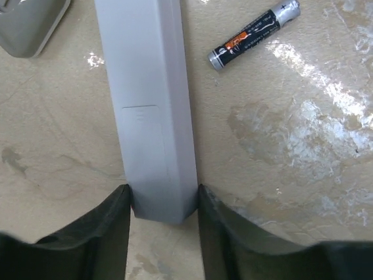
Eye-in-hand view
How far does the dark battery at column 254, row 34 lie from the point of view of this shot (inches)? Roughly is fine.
5
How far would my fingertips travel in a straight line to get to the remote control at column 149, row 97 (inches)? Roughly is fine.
2
